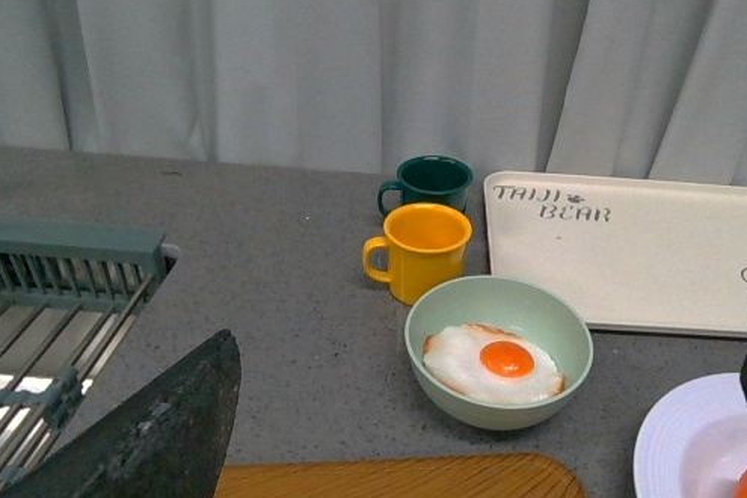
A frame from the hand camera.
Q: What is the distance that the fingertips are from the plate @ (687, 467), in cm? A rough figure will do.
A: 35 cm.
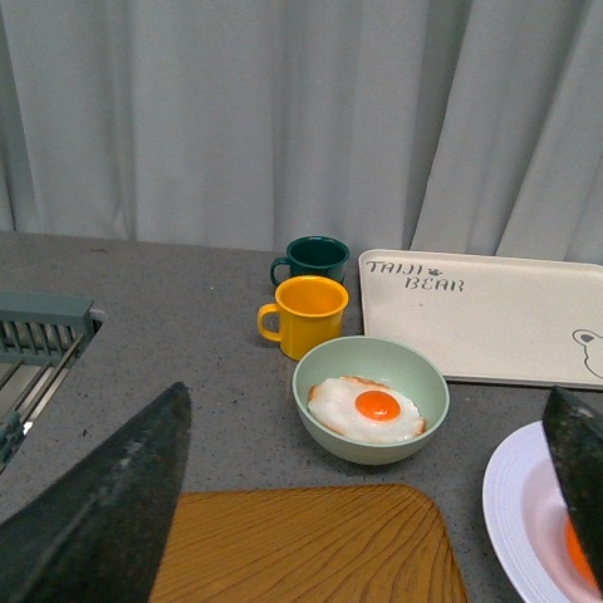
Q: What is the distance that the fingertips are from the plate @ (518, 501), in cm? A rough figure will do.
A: 33 cm.
